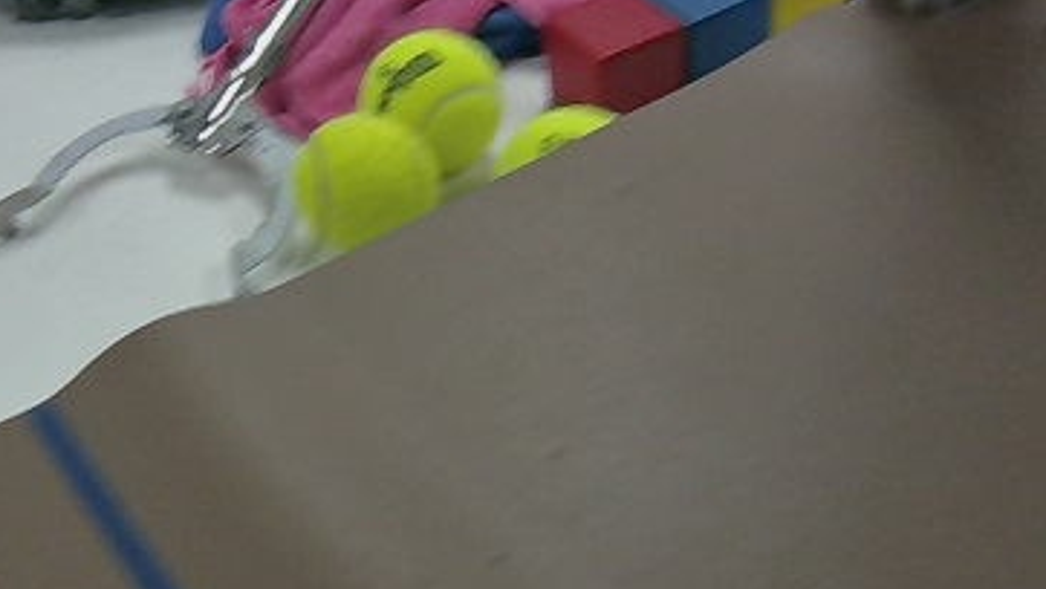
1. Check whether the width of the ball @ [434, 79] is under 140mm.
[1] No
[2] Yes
[2]
